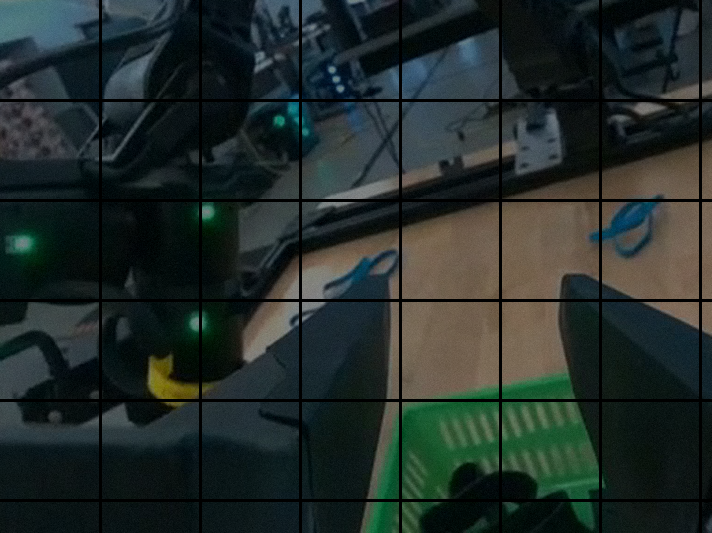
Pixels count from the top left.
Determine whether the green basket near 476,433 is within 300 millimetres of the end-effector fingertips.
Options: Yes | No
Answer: Yes
